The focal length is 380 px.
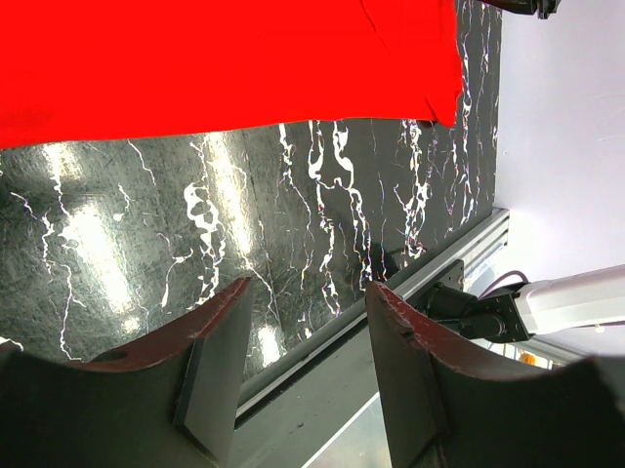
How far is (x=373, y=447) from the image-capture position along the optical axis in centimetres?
57.2

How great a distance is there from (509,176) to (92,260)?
0.736 m

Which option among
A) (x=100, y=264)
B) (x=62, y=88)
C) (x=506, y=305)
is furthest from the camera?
(x=506, y=305)

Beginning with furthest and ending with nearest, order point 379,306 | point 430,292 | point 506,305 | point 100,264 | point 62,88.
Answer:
point 430,292
point 506,305
point 100,264
point 62,88
point 379,306

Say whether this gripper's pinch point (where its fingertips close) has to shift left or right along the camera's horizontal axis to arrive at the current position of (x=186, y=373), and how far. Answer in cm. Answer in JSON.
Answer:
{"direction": "left", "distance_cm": 2.3}

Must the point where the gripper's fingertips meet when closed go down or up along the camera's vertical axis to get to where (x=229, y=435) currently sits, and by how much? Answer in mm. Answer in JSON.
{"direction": "down", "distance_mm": 40}

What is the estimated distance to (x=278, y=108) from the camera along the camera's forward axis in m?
0.330

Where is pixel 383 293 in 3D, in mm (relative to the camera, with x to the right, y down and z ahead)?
(23, 18, 124)

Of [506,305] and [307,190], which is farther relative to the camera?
[506,305]

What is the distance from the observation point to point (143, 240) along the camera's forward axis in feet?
0.907

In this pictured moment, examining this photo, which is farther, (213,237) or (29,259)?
(213,237)

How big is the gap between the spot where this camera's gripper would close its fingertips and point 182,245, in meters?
0.181

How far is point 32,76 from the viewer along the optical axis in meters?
0.211

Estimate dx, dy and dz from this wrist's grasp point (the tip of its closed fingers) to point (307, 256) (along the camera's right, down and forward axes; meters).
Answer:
(-0.005, 0.001, 0.247)

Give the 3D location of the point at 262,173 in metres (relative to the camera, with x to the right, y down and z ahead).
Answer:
(-0.046, -0.057, 0.337)

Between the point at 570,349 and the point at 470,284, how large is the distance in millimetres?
254

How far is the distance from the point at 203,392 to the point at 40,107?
215 mm

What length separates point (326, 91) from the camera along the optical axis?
1.192 feet

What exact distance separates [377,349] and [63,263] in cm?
21.9

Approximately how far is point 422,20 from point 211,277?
0.373 meters

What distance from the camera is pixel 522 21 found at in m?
0.609

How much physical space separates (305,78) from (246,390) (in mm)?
305

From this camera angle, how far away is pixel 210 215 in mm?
310

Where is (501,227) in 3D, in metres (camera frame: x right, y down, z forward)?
(0.378, -0.020, 0.765)

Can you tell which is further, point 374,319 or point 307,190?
point 307,190

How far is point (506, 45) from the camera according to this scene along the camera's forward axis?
2.055 ft

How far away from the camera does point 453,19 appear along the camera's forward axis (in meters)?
0.485
